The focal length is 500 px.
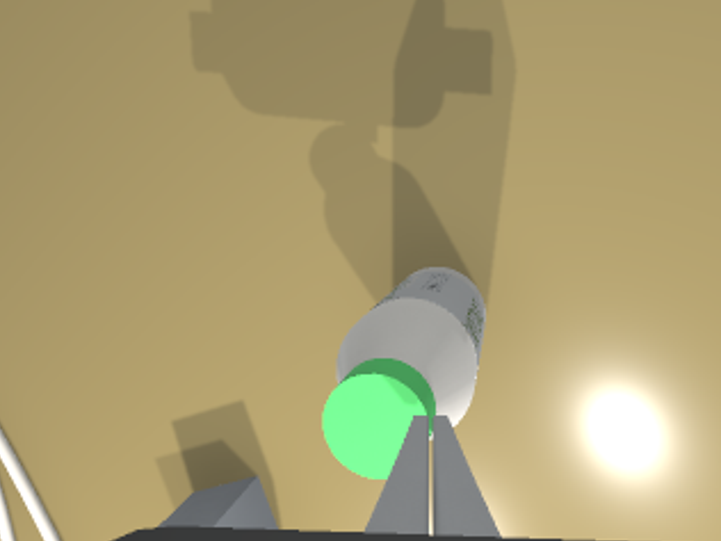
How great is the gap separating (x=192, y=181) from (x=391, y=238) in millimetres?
116

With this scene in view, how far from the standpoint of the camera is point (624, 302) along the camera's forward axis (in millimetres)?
231

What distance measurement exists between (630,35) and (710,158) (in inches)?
2.64

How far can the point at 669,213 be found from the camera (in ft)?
0.719

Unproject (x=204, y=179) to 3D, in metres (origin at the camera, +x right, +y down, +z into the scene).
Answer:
(-0.085, -0.051, 0.285)

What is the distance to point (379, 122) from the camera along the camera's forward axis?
25.2 centimetres

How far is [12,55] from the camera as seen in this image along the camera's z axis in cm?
30.7

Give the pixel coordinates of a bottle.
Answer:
(404, 366)

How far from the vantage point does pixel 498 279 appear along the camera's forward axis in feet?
0.811

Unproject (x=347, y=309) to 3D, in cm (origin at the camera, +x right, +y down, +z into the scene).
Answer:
(-0.6, 2.0, 27.3)

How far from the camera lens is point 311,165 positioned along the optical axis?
26.6cm

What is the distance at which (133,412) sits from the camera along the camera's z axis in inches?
12.71

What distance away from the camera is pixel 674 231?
0.721 feet
